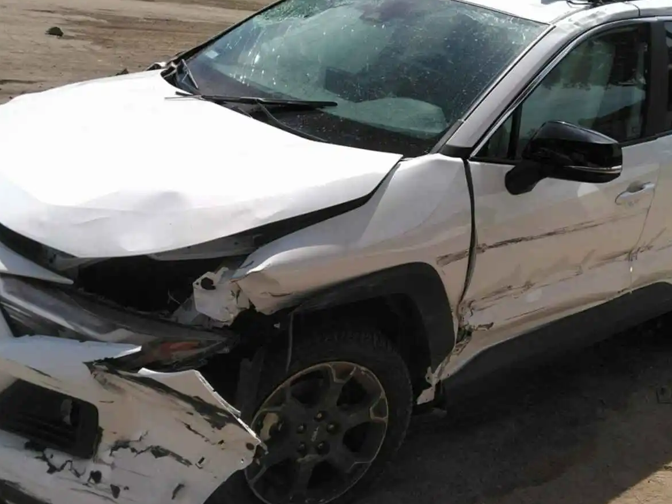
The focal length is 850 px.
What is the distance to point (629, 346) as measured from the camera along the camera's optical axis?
513 cm

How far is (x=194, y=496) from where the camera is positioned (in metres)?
2.48

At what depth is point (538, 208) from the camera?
11.0 ft

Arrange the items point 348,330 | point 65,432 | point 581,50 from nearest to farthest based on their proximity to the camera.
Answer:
point 65,432 < point 348,330 < point 581,50

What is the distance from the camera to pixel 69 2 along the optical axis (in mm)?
21375

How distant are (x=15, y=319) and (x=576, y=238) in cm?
226

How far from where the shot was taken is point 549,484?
369 centimetres

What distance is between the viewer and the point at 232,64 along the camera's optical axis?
3.93 meters

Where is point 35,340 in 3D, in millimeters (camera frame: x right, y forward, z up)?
(-844, 2363, -248)

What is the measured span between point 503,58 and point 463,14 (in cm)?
39

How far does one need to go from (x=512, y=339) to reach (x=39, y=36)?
12.7 metres

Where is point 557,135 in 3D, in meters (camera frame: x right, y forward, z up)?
(0.79, 3.08, 0.41)

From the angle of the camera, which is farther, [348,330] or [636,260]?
[636,260]

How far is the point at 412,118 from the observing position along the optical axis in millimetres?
3262

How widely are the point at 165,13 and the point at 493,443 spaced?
2005 centimetres

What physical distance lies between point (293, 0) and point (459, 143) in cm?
168

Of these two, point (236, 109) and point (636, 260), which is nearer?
point (236, 109)

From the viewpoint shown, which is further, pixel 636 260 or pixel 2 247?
pixel 636 260

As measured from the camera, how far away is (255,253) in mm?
2561

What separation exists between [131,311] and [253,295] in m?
0.36

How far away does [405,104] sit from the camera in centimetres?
333

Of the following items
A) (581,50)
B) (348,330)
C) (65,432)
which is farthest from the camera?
(581,50)

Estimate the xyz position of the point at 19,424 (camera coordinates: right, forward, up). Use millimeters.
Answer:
(-924, 2448, -505)
